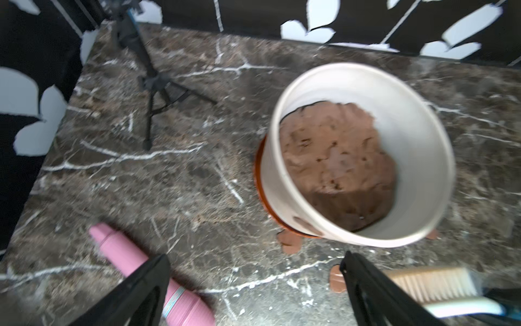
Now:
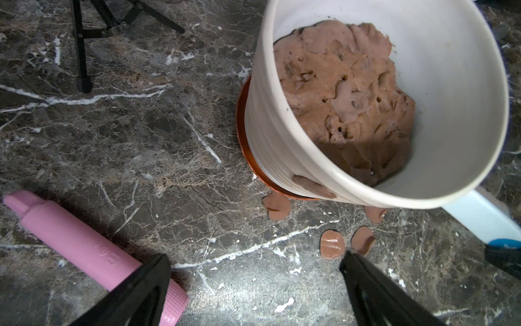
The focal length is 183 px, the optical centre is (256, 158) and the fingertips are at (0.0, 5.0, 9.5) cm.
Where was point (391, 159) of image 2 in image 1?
[377, 206]
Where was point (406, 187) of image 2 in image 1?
[386, 229]
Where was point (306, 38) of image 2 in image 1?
[306, 114]
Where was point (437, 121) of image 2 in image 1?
[412, 177]
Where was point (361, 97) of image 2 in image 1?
[348, 158]
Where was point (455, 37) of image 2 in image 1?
[413, 119]
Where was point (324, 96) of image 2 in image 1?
[319, 157]
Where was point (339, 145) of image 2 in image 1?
[330, 194]
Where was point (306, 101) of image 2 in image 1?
[305, 160]
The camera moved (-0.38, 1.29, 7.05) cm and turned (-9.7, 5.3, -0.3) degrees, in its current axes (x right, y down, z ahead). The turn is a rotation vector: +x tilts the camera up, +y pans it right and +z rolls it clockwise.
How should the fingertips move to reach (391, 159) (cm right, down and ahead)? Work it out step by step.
In image 1: (377, 206)
Lens distortion: small
With the camera's turn undone = (377, 206) rotated by (9.7, -5.3, 0.3) degrees = (351, 173)
Shift in x = 351 - 391 = -40 px
Pixels from centre = 351 - 256 = 95 px
Depth = (focal length * move right - pixels from centre * move ahead) / shift = (183 * (-0.38) - 95 * 7.05) / (-40) = (-69.54 - 669.75) / (-40) = -739.29 / (-40) = 18.5 cm
Right of the camera ~ 13.8 cm
Down from the camera ~ 0.1 cm
Offset = (right, down, depth) - fingertips = (13.8, 0.1, 18.5) - (0.0, 5.0, 9.5) = (13.8, -4.9, 9.0) cm
Would closing now pinch that exact spot? no
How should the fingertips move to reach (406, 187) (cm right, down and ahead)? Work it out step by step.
In image 1: (386, 229)
Lens distortion: small
With the camera's turn undone = (386, 229) rotated by (9.7, -5.3, 0.3) degrees = (356, 193)
Shift in x = 356 - 406 = -50 px
Pixels from centre = 356 - 256 = 100 px
Depth = (focal length * move right - pixels from centre * move ahead) / shift = (183 * (-0.38) - 100 * 7.05) / (-50) = (-69.54 - 705) / (-50) = -774.54 / (-50) = 15.5 cm
Right of the camera ~ 12.8 cm
Down from the camera ~ 2.3 cm
Offset = (right, down, depth) - fingertips = (12.8, 2.3, 15.5) - (0.0, 5.0, 9.5) = (12.8, -2.7, 6.0) cm
Would closing now pinch that exact spot? no
